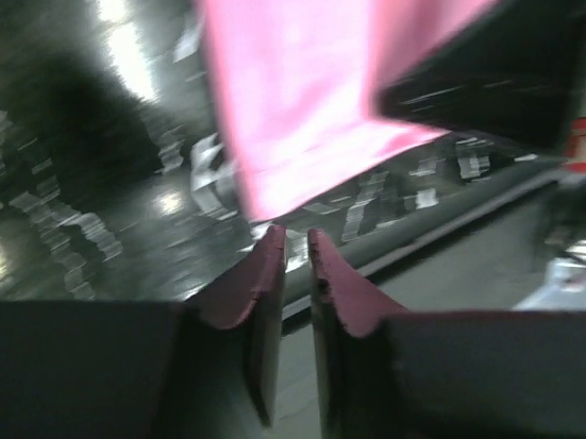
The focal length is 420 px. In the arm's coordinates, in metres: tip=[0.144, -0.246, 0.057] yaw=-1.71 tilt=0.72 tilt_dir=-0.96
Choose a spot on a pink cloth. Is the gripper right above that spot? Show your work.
Pink cloth: pixel (319, 14)
Going straight down, the gripper lands at: (241, 196)
Offset right in the image ≈ 0.038 m
Offset up in the image ≈ 0.076 m
Image right, in the arm's axes = (cos(yaw), sin(yaw)) = (cos(-1.71), sin(-1.71)) = (-0.139, -0.990)
Image up, in the arm's axes = (-sin(yaw), cos(yaw)) = (0.990, -0.139)
Move = offset right * image right + offset up * image up = 0.038 * (-0.139, -0.990) + 0.076 * (0.990, -0.139) = (0.070, -0.048) m
Target = tip + move = (0.144, -0.246) + (0.070, -0.048) = (0.214, -0.294) m
Distance to move = sqrt(0.070^2 + (-0.048)^2) = 0.085 m
Lined up (within 0.02 m)? 0.085 >= 0.02, so no
